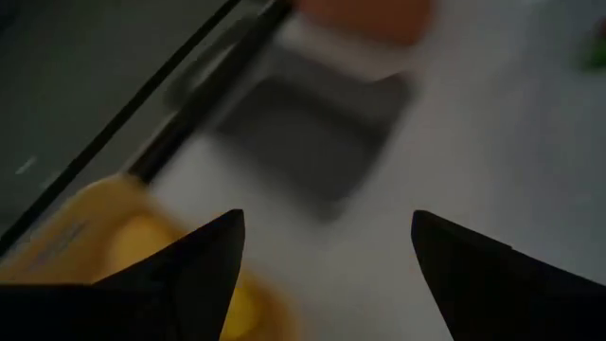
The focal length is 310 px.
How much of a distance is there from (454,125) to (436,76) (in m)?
0.072

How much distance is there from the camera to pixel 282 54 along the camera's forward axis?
1.356 feet

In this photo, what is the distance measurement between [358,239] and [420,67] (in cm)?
23.2

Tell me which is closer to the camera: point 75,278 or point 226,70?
point 75,278

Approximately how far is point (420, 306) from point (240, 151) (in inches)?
9.52

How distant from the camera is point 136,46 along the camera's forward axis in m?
1.693

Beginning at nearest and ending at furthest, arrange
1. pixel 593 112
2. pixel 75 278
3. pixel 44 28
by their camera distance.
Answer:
pixel 75 278, pixel 593 112, pixel 44 28

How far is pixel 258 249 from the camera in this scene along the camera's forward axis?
0.302 meters

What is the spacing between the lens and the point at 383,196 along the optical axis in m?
0.317

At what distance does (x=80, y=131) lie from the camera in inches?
56.84

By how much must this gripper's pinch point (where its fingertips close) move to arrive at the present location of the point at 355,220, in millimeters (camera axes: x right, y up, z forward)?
(40, -28, 199)

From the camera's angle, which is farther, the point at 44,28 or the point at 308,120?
the point at 44,28

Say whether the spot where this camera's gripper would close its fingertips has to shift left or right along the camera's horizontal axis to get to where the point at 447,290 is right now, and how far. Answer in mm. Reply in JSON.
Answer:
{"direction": "right", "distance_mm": 30}

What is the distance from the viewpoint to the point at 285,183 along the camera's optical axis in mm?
330

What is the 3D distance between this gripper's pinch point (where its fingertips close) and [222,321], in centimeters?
4.7

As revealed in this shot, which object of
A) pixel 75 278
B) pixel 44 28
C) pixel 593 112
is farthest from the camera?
pixel 44 28

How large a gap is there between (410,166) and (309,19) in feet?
0.852

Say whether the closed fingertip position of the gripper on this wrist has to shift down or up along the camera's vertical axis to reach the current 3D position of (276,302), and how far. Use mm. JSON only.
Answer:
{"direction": "down", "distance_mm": 98}

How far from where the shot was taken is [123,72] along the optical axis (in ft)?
5.269

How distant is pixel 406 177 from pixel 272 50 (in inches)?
9.77

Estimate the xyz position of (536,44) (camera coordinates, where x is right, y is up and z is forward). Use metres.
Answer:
(0.288, 0.161, 0.377)

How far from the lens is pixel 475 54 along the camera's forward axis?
1.248ft

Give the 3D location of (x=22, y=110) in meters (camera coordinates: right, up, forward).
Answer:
(-1.435, 0.321, 1.539)

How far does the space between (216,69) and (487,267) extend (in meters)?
0.347

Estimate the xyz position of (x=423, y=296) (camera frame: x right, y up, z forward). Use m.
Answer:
(0.106, -0.110, 0.274)

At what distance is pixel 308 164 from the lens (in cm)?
33.8

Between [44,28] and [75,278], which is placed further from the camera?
[44,28]
